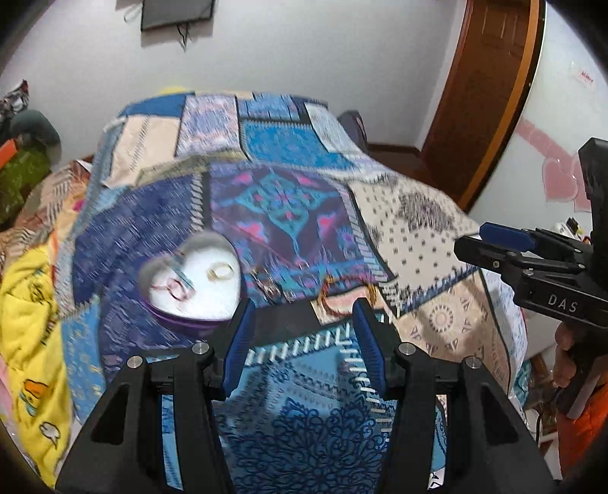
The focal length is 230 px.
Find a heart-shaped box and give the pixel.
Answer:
[191, 283]

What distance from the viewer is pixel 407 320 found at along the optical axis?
0.217 m

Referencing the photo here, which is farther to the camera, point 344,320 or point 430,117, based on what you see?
point 430,117

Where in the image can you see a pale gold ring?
(221,271)

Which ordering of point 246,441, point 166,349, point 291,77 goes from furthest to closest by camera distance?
point 291,77, point 166,349, point 246,441

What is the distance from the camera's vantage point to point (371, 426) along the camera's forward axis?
13.0 centimetres

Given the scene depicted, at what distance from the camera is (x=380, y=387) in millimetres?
69

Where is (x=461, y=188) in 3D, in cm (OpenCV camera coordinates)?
(130.3, -47.0, 159.8)

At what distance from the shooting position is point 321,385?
16.3 centimetres

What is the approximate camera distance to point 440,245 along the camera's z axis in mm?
258

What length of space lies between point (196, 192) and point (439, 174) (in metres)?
2.109

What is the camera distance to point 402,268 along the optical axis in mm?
265

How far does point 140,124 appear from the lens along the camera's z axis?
0.446 m

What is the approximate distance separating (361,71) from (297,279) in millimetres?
1666

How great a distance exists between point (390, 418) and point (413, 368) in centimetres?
12.1

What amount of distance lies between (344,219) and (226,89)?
4.303ft

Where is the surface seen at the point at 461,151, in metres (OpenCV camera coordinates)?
(1.297, -0.773, 1.509)

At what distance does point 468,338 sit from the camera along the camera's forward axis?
19.2 centimetres

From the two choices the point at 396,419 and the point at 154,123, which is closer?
the point at 396,419
